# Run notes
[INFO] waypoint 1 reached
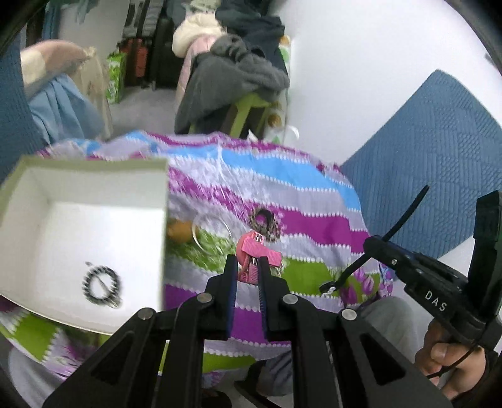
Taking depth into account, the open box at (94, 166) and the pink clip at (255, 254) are 20 cm apart.
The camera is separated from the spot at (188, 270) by 24 cm.
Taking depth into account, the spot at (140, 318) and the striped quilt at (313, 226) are 36 cm apart.
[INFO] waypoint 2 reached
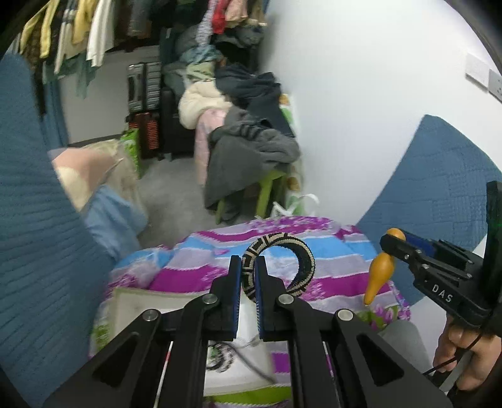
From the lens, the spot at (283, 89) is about 99 cm away.
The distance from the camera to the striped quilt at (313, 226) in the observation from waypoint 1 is 37 cm.
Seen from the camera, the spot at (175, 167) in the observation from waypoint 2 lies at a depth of 146 cm.
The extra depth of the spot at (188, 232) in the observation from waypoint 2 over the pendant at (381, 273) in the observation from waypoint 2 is 86 cm.
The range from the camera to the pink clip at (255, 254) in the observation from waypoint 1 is 12 cm.
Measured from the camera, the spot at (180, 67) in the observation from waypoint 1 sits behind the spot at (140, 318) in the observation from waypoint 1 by 98 cm.
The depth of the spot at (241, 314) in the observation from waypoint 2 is 36 cm.
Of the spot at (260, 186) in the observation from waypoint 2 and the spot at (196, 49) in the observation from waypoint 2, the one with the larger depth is the spot at (196, 49) in the observation from waypoint 2.
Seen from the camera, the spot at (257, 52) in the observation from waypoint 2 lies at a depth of 115 cm.
